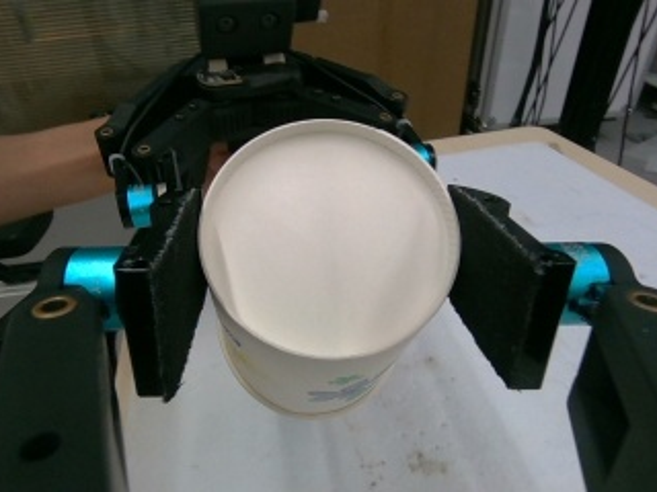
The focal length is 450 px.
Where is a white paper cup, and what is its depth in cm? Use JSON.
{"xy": [329, 226], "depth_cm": 9.7}
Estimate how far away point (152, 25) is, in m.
1.93
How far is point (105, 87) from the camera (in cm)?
204.1
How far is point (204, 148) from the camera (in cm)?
19.2
